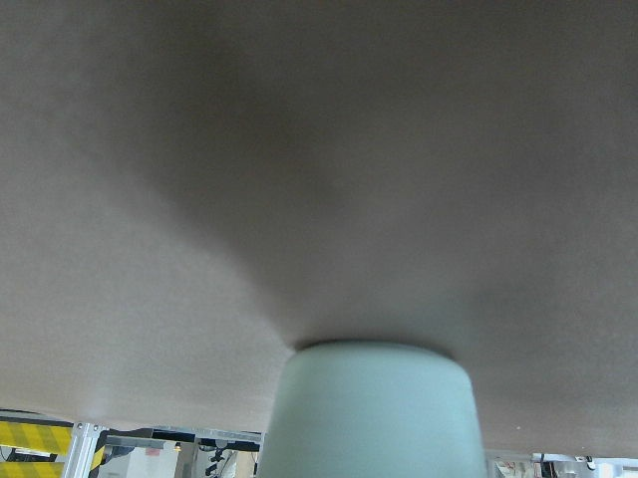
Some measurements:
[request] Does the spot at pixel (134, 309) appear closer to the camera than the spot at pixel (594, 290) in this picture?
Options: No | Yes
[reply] No
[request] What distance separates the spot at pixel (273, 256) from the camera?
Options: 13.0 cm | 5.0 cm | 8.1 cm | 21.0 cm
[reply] 8.1 cm
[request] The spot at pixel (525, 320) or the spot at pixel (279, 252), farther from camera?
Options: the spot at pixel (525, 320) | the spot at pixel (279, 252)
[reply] the spot at pixel (525, 320)
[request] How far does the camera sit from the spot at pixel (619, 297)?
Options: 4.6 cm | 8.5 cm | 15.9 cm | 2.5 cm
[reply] 8.5 cm
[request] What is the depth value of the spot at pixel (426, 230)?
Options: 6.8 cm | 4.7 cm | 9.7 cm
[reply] 6.8 cm
